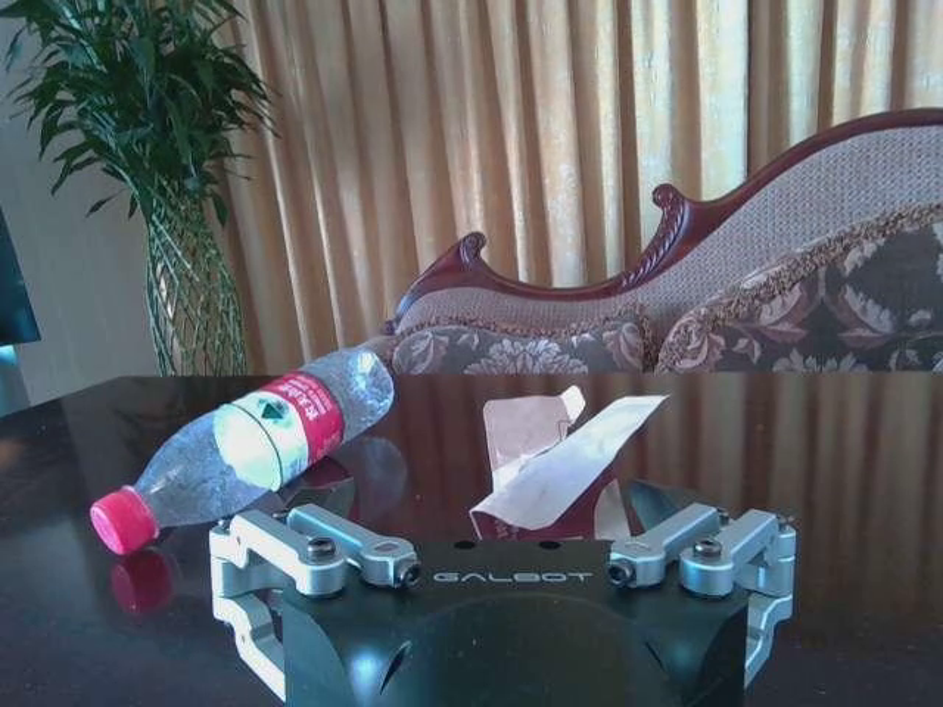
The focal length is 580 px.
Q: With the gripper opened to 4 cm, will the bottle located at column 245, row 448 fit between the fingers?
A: Nope.
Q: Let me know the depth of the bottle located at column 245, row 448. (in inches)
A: The bottle located at column 245, row 448 sits about 13.6 in away.
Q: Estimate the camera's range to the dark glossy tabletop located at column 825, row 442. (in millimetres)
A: Somewhere near 345 mm.
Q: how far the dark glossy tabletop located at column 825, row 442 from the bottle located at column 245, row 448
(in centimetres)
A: 34.9 cm
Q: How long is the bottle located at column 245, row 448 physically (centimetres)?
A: 20.6 cm, roughly.
